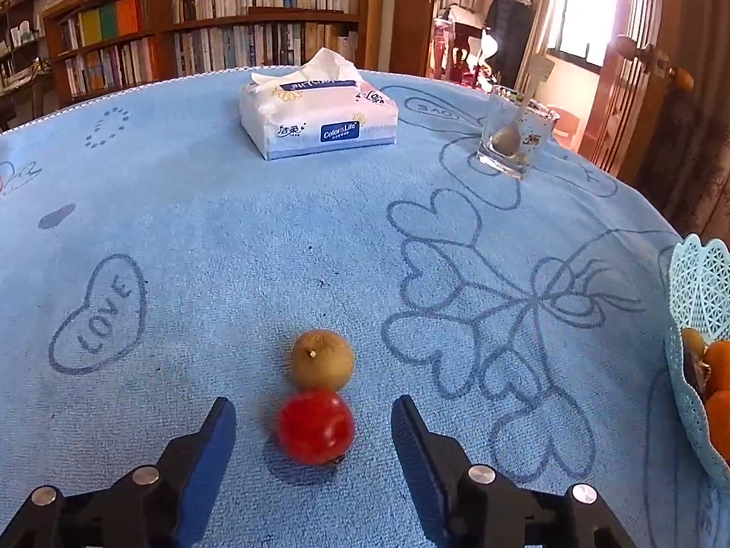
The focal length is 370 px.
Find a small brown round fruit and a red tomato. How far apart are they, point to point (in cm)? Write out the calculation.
Small brown round fruit: pixel (322, 357), depth ≈ 14.0 cm
Red tomato: pixel (315, 421), depth ≈ 12.3 cm
Gap in the image plane ≈ 2.1 cm
Depth gap = 14.0 − 12.3 = 1.7 cm
Straight-line distance = √(gap in the image plane² + depth gap²) = √(2.1² + 1.7²) = 2.7 cm
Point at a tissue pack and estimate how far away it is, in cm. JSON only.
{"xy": [322, 108], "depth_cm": 26.1}
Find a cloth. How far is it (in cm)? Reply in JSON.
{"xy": [486, 295], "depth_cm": 18.9}
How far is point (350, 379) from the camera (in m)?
0.157
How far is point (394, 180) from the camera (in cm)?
25.7
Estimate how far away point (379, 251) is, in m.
0.208
